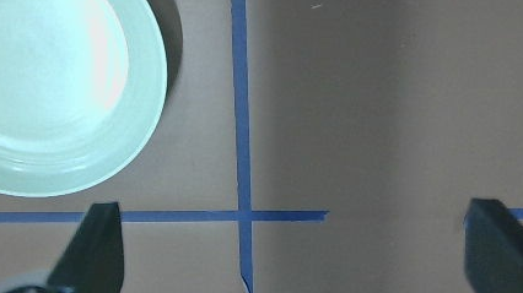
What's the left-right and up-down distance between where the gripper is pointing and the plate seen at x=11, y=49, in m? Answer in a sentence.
Lining up the fingers on the plate seen at x=11, y=49 means moving them 0.175 meters left and 0.010 meters up.
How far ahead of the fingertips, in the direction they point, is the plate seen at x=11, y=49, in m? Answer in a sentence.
The approach-axis offset between the TCP and the plate seen at x=11, y=49 is 0.224 meters.
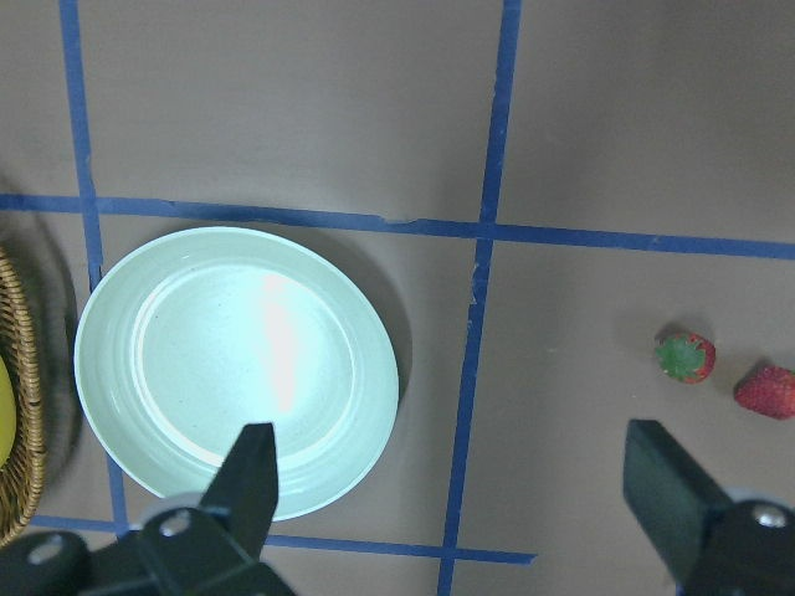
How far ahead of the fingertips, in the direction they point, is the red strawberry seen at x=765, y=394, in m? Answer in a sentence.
The approach-axis offset between the TCP and the red strawberry seen at x=765, y=394 is 0.185 meters.
